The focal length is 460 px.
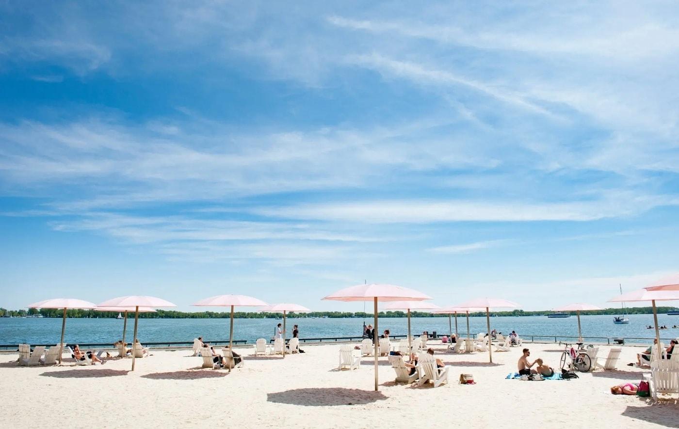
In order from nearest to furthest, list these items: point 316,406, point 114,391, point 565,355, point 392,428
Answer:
point 392,428
point 316,406
point 114,391
point 565,355

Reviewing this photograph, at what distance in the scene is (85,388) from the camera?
37.0ft

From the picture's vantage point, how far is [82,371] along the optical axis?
47.0 ft

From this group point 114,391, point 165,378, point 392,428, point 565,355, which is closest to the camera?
point 392,428

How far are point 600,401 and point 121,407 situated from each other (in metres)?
9.72

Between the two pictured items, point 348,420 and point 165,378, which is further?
point 165,378

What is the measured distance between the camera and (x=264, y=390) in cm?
1127

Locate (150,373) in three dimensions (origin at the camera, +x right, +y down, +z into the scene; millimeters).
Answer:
(-5751, 4845, 13992)

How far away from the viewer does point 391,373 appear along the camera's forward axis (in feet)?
46.4

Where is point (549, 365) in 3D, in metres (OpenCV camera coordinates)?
(7.28, 5.24, 15.96)

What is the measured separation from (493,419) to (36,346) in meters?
15.9

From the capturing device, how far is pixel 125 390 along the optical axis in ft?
35.9

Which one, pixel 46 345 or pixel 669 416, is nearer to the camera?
pixel 669 416

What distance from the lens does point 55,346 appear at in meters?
16.6

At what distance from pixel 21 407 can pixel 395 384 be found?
8.22 m

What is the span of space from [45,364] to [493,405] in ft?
48.2

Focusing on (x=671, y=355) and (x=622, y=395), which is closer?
(x=622, y=395)

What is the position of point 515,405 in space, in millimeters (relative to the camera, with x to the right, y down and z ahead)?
(3578, 3868, 9352)

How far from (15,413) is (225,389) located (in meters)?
4.32

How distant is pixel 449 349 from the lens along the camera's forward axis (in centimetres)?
2327

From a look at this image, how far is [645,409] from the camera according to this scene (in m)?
8.77

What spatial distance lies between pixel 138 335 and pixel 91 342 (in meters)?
21.1

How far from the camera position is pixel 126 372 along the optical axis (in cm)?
1433
